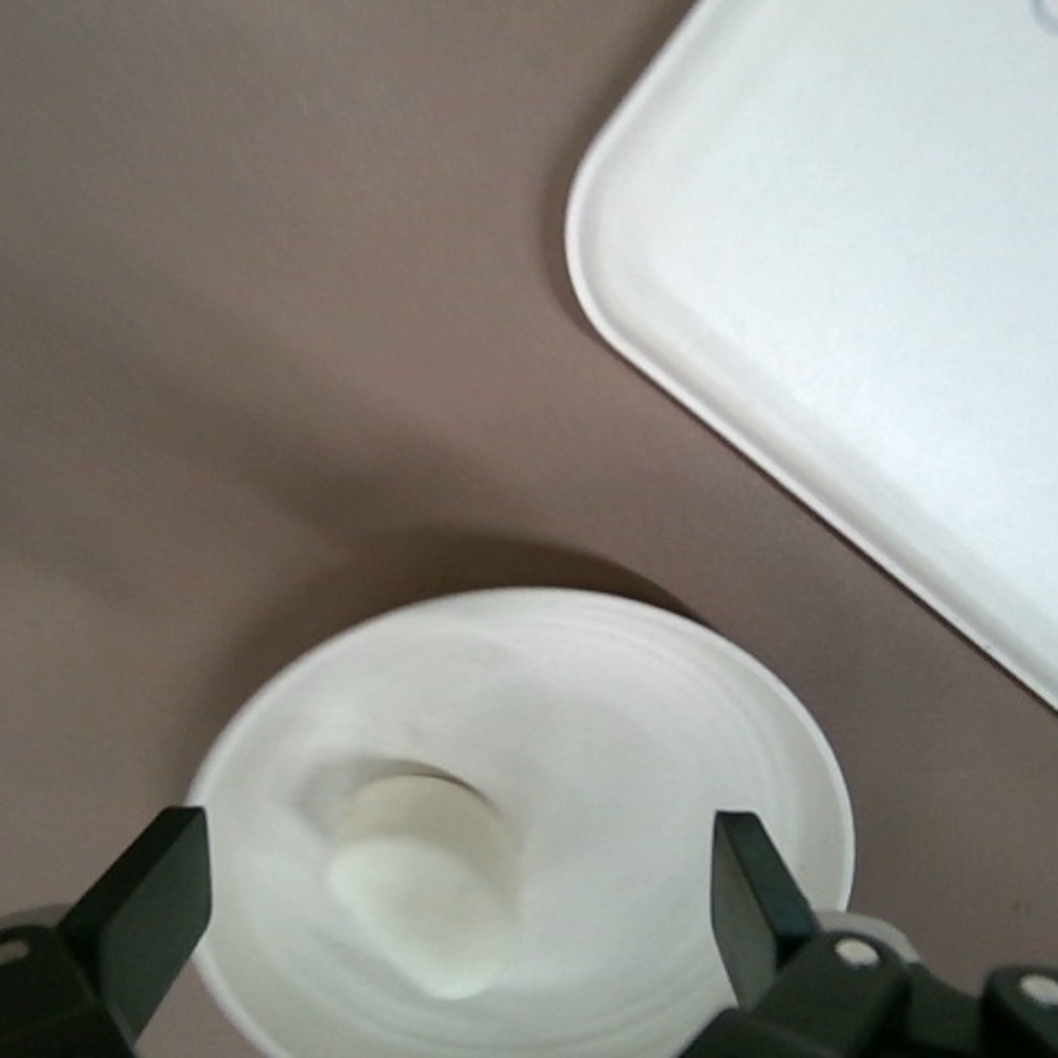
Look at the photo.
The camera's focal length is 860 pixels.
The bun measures 6.8 centimetres across.
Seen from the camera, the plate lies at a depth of 25.3 centimetres.
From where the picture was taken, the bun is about 25.7 centimetres away.
